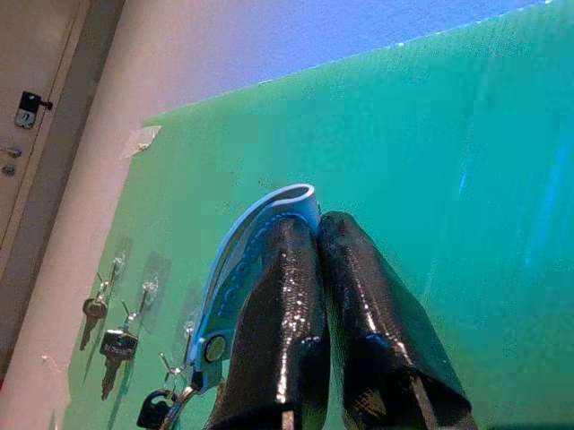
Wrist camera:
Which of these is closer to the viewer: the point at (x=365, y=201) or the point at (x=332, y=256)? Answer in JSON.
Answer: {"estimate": "point at (x=332, y=256)"}
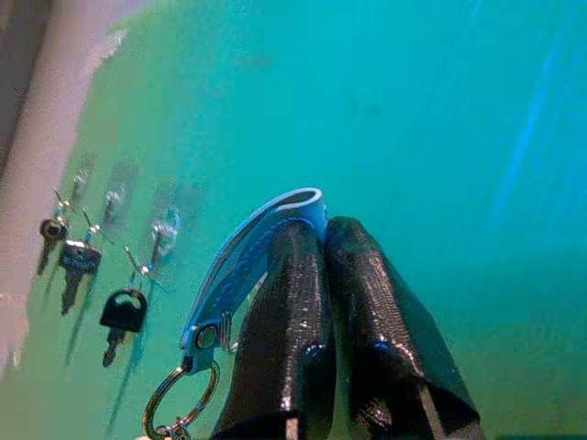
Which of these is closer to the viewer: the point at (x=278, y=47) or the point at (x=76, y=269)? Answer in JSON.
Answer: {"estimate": "point at (x=278, y=47)"}
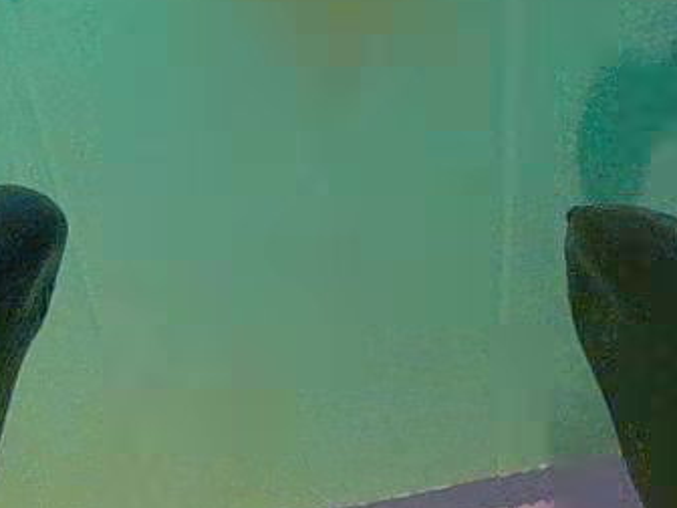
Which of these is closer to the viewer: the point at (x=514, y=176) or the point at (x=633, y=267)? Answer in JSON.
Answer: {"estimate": "point at (x=633, y=267)"}
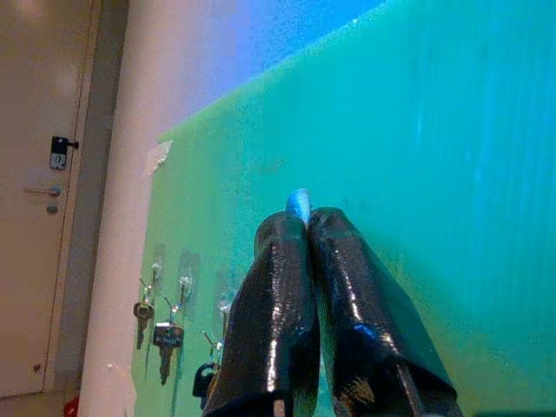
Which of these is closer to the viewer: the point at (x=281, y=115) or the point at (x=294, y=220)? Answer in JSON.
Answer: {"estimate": "point at (x=294, y=220)"}
